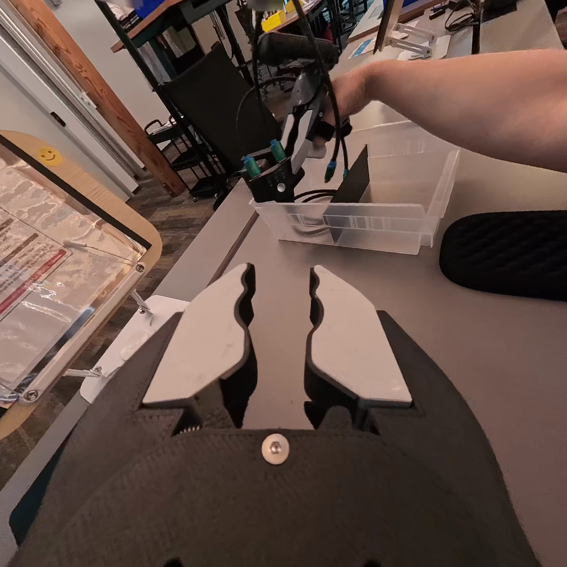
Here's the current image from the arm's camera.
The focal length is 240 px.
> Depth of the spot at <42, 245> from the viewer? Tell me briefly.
It's roughly 30.5 centimeters from the lens.
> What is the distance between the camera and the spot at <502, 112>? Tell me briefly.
The spot at <502, 112> sits about 26.3 centimeters away.
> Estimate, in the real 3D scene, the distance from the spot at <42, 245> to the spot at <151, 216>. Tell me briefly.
That's roughly 297.5 centimeters.
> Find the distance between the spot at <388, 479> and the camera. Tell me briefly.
Somewhere near 4.6 centimeters.
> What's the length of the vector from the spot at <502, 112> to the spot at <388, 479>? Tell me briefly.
Somewhere around 38.5 centimeters.
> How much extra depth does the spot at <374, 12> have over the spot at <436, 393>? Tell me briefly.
144.1 centimeters behind.
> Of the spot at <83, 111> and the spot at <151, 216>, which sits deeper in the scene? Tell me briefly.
The spot at <83, 111> is more distant.
